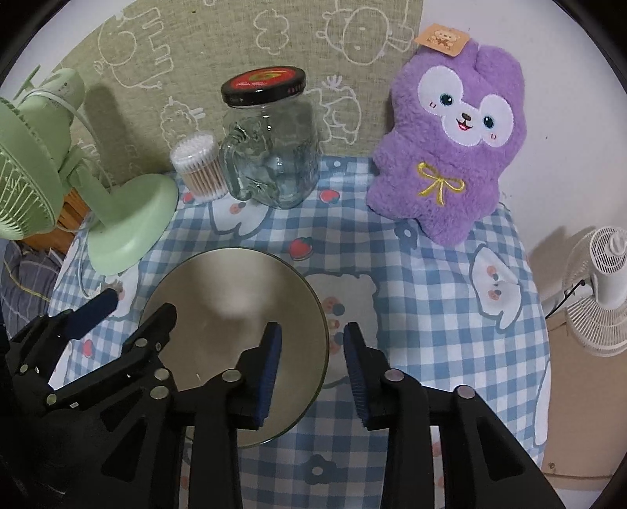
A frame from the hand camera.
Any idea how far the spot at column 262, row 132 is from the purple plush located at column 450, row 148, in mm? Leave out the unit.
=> 154
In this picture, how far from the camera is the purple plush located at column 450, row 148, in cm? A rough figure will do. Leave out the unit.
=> 15
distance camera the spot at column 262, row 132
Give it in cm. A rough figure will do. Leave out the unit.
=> 17
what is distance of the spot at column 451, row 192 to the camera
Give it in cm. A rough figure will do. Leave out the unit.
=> 18
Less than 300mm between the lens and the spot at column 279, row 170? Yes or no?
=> yes
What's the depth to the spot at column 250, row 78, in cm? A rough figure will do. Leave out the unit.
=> 15
